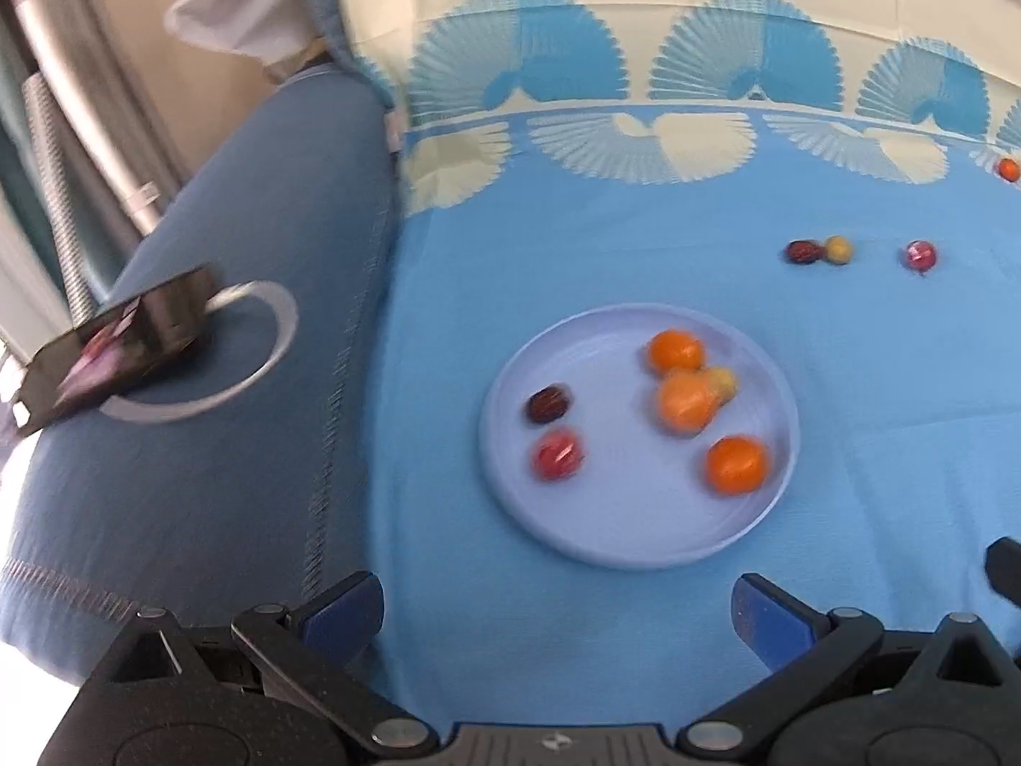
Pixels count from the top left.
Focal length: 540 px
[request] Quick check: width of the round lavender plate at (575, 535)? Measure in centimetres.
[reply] roughly 20.4 centimetres
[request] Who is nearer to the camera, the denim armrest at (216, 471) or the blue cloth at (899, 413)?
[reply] the denim armrest
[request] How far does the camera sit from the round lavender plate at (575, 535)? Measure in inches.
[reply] roughly 12.4 inches
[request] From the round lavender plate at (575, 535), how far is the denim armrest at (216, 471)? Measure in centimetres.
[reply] roughly 20.4 centimetres
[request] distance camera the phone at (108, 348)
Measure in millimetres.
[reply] roughly 218 millimetres
